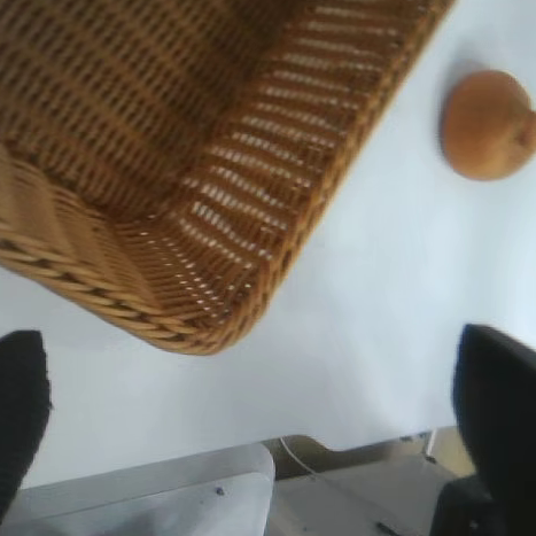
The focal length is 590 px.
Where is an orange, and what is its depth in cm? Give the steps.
Location: (491, 125)
Edge pixels: (451, 88), (525, 163)
Size in the image = sqrt((525 - 451)^2 + (163 - 88)^2) = 105 px
Actual size ≈ 8.5 cm
Distance = focal length * actual size / size in the image = 590 * 8.5 / 105 = 47.8 cm
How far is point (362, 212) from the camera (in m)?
0.452
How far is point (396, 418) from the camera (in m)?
0.548
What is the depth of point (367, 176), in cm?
44.5
